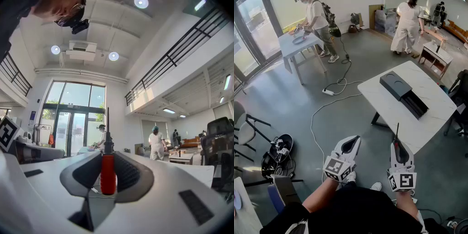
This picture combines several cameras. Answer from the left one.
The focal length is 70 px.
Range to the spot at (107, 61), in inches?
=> 153.4in
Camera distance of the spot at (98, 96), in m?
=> 4.023m
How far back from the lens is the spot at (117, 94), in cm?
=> 436.6cm
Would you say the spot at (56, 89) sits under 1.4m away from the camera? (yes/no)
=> no
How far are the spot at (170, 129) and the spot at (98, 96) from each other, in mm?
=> 6927mm
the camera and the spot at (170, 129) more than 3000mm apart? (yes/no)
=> yes
